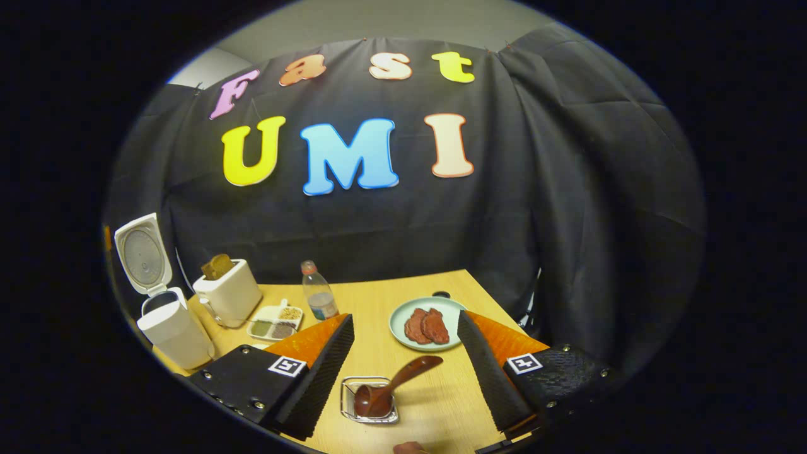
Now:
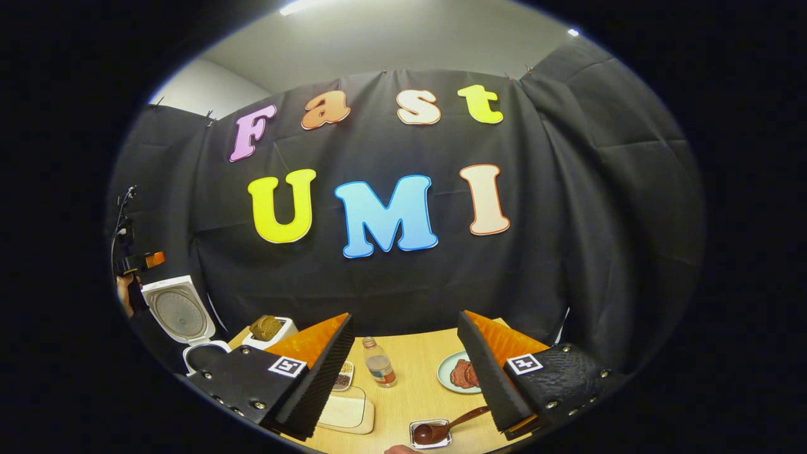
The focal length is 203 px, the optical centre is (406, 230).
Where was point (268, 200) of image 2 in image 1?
[238, 146]
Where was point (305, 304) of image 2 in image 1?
[264, 249]
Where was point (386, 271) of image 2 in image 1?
[345, 210]
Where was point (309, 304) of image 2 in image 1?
[268, 248]
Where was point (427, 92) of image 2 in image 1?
[402, 55]
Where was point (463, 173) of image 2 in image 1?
[427, 119]
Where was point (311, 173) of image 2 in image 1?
[281, 119]
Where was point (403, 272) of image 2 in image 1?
[363, 211]
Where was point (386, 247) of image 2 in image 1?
[346, 184]
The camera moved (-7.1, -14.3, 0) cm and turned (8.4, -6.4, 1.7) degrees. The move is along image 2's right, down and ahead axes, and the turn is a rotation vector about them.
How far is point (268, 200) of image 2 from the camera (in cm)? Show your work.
Same point in image 1: (238, 146)
Lens distortion: too large to triangulate
Depth ~ 70.5 cm
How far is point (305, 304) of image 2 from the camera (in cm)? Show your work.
Same point in image 1: (264, 249)
Lens distortion: too large to triangulate
Depth ~ 73.9 cm
